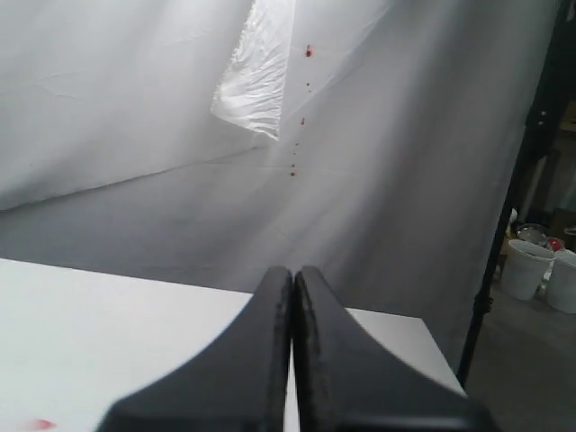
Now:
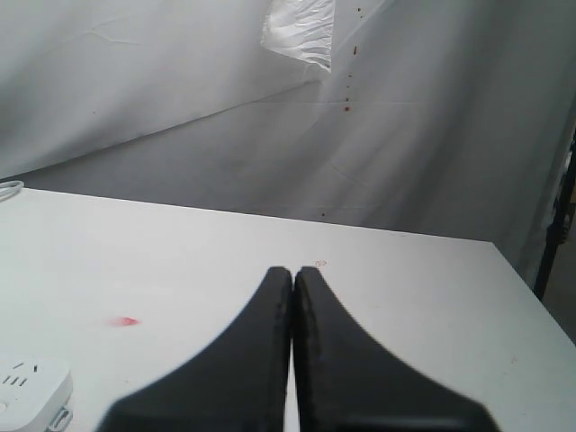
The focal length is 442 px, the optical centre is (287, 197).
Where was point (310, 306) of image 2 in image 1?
on the gripper
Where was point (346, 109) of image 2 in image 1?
[292, 174]
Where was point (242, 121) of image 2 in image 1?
[188, 180]
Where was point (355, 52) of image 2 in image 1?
[302, 123]
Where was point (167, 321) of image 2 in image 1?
[88, 422]
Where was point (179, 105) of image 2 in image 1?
[123, 162]
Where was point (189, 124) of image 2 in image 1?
[132, 181]
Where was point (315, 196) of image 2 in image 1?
[258, 257]
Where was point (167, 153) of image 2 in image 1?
[107, 209]
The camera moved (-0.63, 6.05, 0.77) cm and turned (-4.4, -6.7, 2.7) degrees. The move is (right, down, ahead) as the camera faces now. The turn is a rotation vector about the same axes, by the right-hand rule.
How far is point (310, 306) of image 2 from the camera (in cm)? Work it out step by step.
Same point in image 1: it moves with the camera, so can't triangulate
Estimated depth ≈ 9.3 cm
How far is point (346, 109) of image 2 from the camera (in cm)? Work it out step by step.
Same point in image 1: (292, 174)
Lens distortion: small
With the camera's turn undone = (292, 174) rotated by (4.4, 6.7, -2.7) degrees = (342, 138)
Parallax in y = 138 - 109 = 29 px
Pixels from centre = 138 - 197 = -59 px
Depth = (focal length × move down - pixels from centre × move ahead) / parallax = (442 × 6.05 - (-59) × 0.77) / 29 = (2674.1 - (-45.43)) / 29 = 2719.53 / 29 = 93.8 cm
